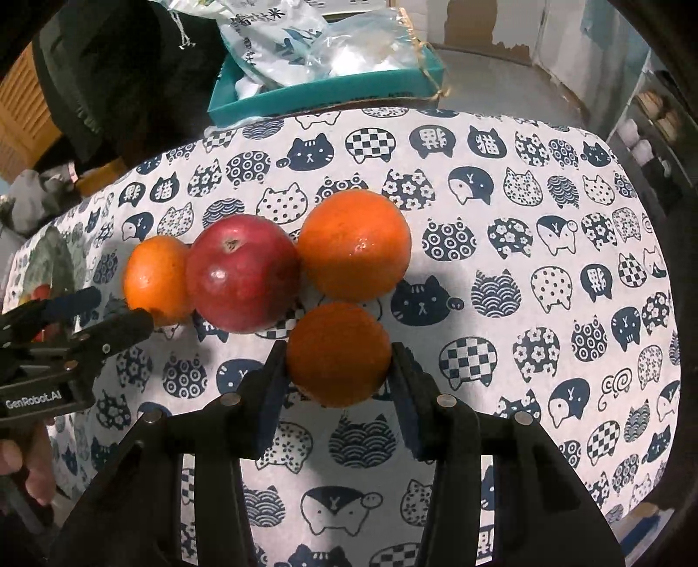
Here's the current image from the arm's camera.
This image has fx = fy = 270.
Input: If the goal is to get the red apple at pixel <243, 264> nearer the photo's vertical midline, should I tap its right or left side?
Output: left
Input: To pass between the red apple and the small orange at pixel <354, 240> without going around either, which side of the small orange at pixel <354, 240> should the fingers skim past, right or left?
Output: left
